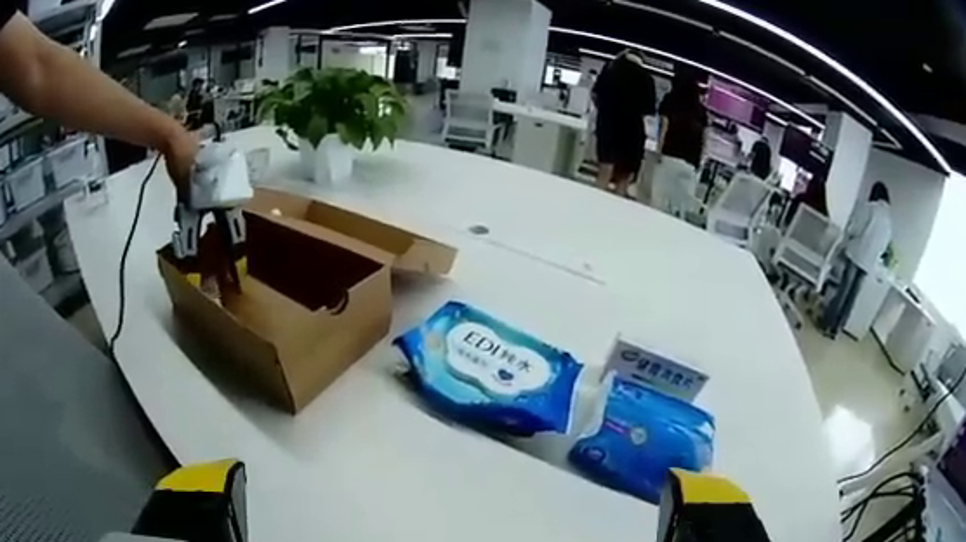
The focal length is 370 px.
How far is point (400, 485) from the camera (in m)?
0.27
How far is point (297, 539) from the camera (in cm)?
21.7
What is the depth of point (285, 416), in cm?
31.0
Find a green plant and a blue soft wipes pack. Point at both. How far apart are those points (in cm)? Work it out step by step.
Green plant: at (357, 105), depth ≈ 74.5 cm
Blue soft wipes pack: at (480, 372), depth ≈ 34.3 cm
Difference in the image plane ≈ 57.5 cm
Depth difference = 74.5 - 34.3 = 40.2 cm
Distance = √(difference in the image plane² + depth difference²) = √(57.5² + 40.2²) = 70.2 cm
